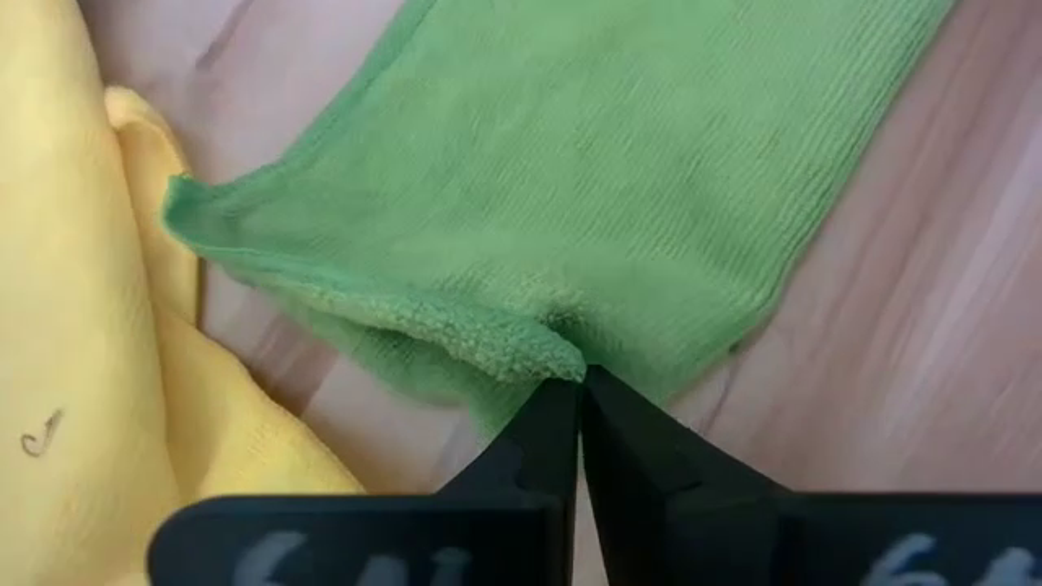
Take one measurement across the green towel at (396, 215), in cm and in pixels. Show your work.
True size ≈ 19.5 cm
Endpoints: (166, 215), (823, 215)
Size in pixels = 823 - 166 = 657 px
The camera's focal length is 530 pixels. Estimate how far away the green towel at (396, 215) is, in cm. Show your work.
Distance from the camera = focal length · true size / size in pixels = 530 · 19.5 / 657 = 15.7 cm
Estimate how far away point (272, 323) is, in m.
0.166
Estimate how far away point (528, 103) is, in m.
0.154
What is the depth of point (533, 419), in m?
0.079
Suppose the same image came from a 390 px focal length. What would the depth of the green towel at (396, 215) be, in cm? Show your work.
Distance from the camera = focal length · true size / size in pixels = 390 · 19.5 / 657 = 11.6 cm
